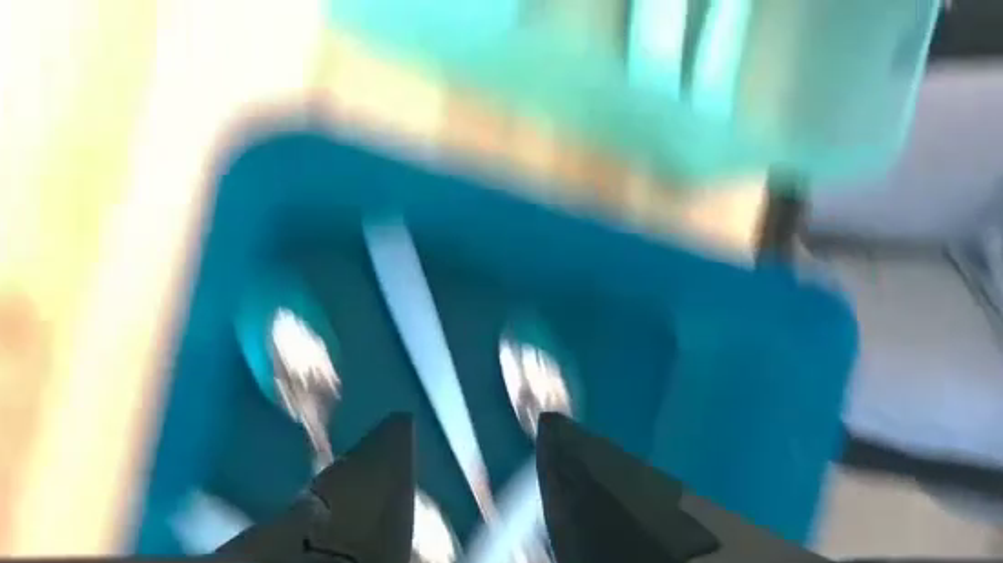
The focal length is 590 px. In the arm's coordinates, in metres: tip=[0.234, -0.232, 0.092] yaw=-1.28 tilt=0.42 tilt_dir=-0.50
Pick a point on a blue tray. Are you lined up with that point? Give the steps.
Blue tray: at (712, 365)
Spot straight below the gripper: (369, 373)
Gap right in the picture ≈ 0.119 m
Gap up in the picture ≈ 0.002 m
Picture right, in the arm's axes = (cos(yaw), sin(yaw)) = (cos(-1.28), sin(-1.28)) = (0.287, -0.958)
Picture up, in the arm's axes = (-sin(yaw), cos(yaw)) = (0.958, 0.287)
Move = gap right × picture right + gap up × picture up = 0.119 × (0.287, -0.958) + 0.002 × (0.958, 0.287) = (0.036, -0.113) m
Goal = tip + move = (0.234, -0.232) + (0.036, -0.113) = (0.270, -0.345) m
Distance to move = √(0.036² + (-0.113)²) = 0.119 m
Lined up (within 0.02 m)? 0.119 ≥ 0.02, so no
